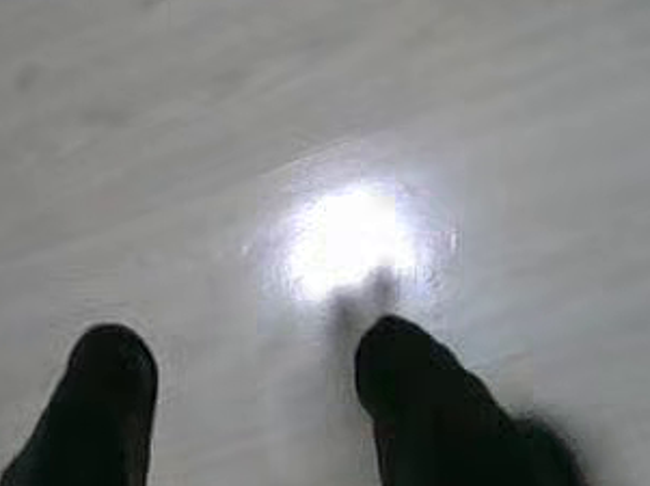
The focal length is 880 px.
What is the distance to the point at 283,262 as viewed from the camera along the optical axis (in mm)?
694

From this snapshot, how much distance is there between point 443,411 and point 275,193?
61.3cm

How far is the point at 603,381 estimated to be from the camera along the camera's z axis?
2.179ft

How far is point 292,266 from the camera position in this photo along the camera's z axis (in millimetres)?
693

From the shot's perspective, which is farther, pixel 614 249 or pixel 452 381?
pixel 614 249

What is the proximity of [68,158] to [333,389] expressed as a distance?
28.7cm

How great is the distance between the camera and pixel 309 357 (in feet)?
2.275

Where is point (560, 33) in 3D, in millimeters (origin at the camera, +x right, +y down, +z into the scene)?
(166, -151, 666)

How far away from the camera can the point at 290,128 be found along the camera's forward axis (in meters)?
0.691

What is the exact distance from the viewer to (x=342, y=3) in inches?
26.95

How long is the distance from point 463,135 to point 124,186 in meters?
0.269

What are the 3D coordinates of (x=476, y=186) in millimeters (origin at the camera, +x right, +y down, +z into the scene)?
(108, -41, 675)

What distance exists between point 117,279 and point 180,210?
0.079 meters

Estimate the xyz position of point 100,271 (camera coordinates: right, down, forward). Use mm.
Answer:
(-187, 24, 715)

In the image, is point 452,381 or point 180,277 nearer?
point 452,381

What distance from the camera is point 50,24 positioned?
718 millimetres

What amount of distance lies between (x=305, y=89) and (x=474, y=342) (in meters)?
0.229

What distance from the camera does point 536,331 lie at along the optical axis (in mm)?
670

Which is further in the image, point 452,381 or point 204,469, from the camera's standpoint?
point 204,469

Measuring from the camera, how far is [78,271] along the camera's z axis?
0.718m

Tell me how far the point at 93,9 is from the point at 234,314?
27.7 centimetres
